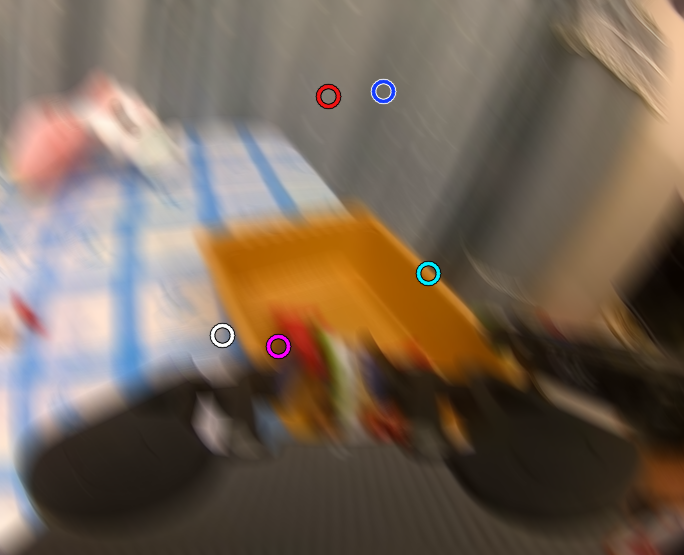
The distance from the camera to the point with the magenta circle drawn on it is 29.6cm.
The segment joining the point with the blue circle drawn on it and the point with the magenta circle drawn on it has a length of 84.0cm.
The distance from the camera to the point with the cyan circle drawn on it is 33.0cm.
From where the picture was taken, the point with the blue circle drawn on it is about 84.1cm away.
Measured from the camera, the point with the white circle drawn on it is 29.1cm away.
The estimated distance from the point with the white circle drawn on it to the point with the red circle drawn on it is 68.8cm.
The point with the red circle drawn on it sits 74.0cm from the camera.
